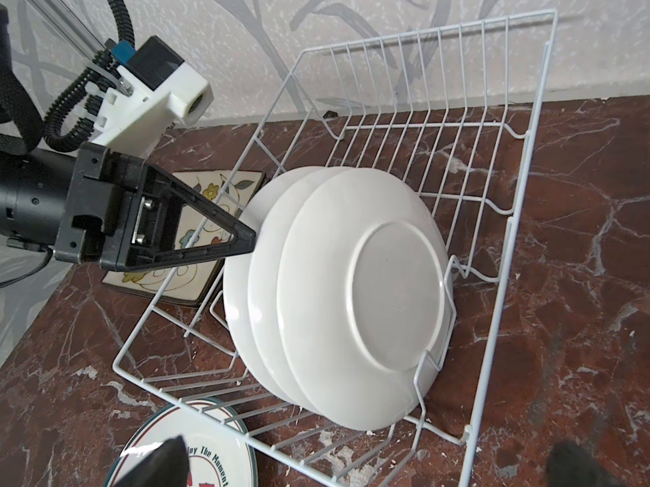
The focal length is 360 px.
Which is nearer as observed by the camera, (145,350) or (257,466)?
(257,466)

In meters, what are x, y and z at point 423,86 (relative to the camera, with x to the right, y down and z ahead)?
(0.153, -0.226, 0.550)

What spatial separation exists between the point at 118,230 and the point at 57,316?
0.563 metres

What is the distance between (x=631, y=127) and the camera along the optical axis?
375mm

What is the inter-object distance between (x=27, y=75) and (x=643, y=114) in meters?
0.961

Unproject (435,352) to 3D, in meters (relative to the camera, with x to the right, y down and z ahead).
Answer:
(0.098, 0.089, 0.307)

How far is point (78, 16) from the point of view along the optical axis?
73.7cm

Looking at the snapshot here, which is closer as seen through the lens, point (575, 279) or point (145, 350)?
point (575, 279)

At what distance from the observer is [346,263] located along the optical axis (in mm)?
258

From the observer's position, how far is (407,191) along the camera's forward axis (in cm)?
31.8

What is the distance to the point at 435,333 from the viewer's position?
1.006 ft

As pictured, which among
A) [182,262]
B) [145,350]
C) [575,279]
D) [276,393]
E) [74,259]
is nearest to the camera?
[74,259]

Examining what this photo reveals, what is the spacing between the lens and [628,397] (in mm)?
265

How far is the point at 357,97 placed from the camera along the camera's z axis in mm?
623

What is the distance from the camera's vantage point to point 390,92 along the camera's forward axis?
1.919ft

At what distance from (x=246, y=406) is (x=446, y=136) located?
0.407m

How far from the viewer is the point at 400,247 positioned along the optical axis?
0.290 metres

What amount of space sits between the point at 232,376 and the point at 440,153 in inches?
14.76

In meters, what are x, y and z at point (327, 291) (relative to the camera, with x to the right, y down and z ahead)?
(0.003, 0.031, 0.251)

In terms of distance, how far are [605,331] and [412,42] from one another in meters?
0.417

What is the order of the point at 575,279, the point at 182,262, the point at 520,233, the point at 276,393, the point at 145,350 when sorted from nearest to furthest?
the point at 182,262 → the point at 276,393 → the point at 575,279 → the point at 520,233 → the point at 145,350

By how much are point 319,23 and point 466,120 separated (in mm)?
256

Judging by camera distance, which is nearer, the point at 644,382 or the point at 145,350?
the point at 644,382
